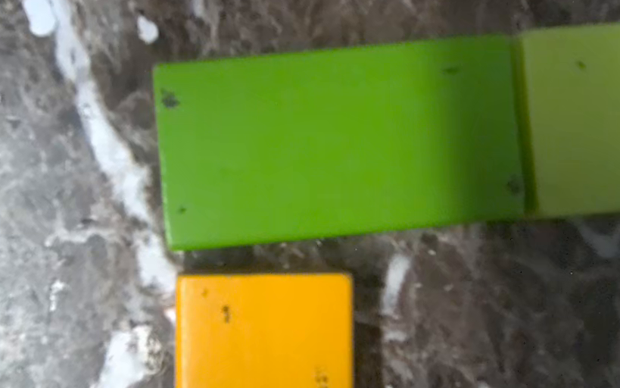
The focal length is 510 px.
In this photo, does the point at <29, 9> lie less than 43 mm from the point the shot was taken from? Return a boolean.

False

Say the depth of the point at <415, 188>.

Maybe 87 mm.

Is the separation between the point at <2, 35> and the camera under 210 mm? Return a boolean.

True

